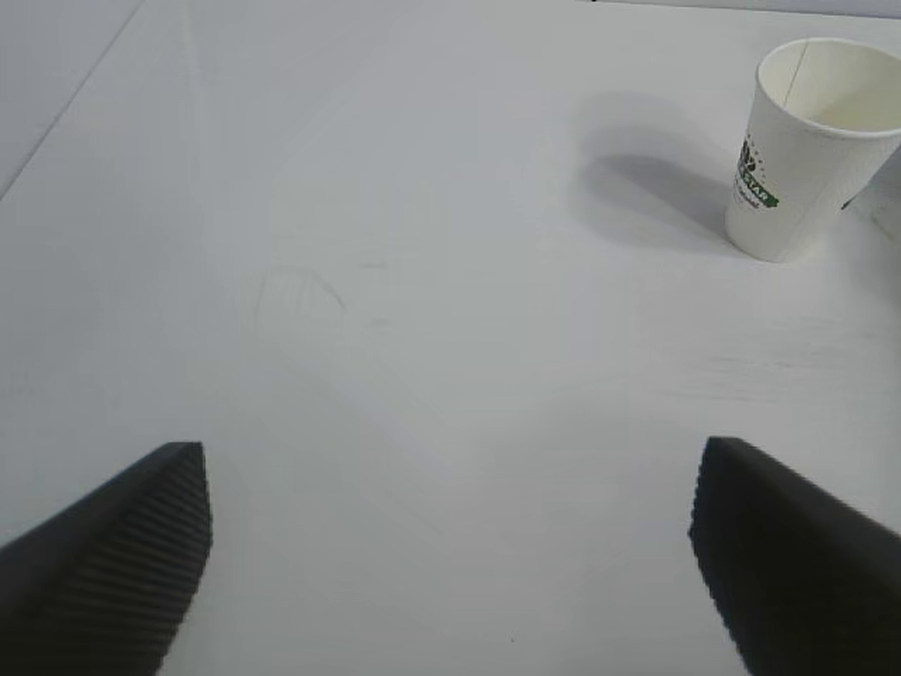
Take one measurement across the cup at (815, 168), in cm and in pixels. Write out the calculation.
Physical size ≈ 13.1 cm
Endpoints: (796, 258), (843, 39)
Apparent size = √((843 − 796)² + (258 − 39)²) = 224 px
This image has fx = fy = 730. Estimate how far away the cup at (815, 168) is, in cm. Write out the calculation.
Distance from the camera = focal length × physical size / apparent size = 730 × 13.1 / 224 = 42.7 cm
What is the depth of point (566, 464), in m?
0.40
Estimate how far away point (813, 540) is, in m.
0.09
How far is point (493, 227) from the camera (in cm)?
50.0
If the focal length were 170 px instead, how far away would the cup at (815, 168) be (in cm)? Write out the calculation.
Distance from the camera = focal length × physical size / apparent size = 170 × 13.1 / 224 = 9.9 cm
